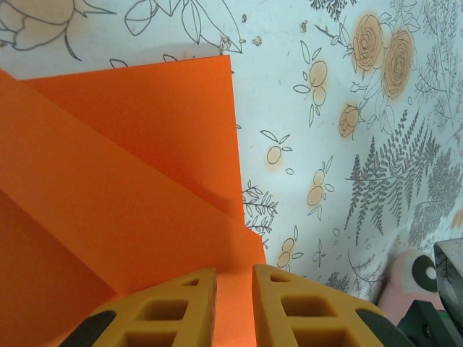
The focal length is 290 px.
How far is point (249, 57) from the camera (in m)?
0.10
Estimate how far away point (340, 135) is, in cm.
15.1
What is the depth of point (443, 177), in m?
0.30
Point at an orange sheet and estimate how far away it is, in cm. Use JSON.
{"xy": [132, 224], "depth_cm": 8.1}
